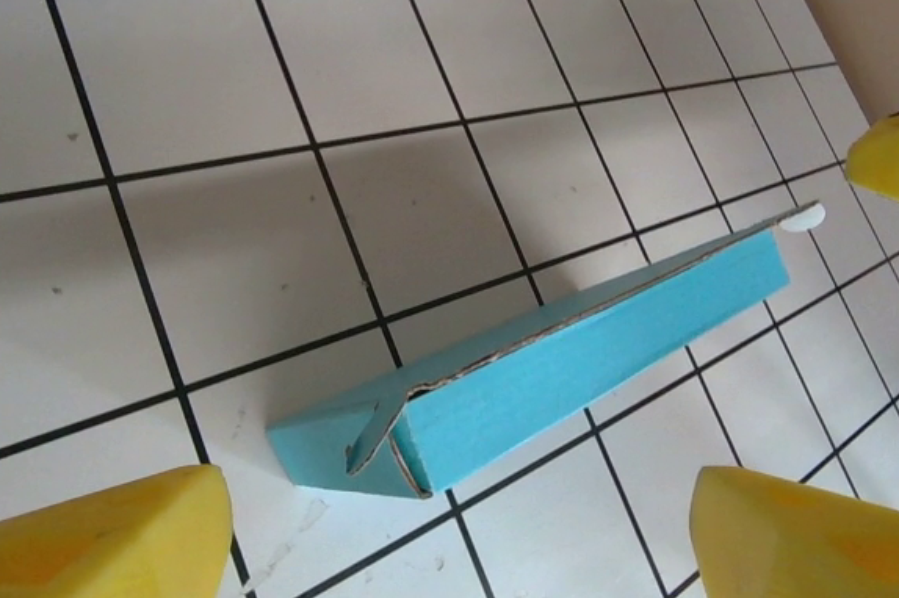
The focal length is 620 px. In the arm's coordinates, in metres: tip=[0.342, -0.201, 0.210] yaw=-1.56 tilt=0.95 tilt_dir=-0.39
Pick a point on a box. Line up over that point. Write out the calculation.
Box: at (578, 360)
Where the gripper would land: (226, 511)
Gap right in the picture ≈ 0.080 m
Gap up in the picture ≈ 0.044 m
Picture right, in the arm's axes = (cos(yaw), sin(yaw)) = (cos(-1.56), sin(-1.56)) = (0.011, -1.000)
Picture up, in the arm's axes = (-sin(yaw), cos(yaw)) = (1.000, 0.011)
Move = gap right × picture right + gap up × picture up = 0.080 × (0.011, -1.000) + 0.044 × (1.000, 0.011) = (0.045, -0.080) m
Target = tip + move = (0.342, -0.201) + (0.045, -0.080) = (0.387, -0.281) m
Distance to move = √(0.045² + (-0.080)²) = 0.092 m
Lined up before moving (within 0.02 m)? 0.092 ≥ 0.02, so no
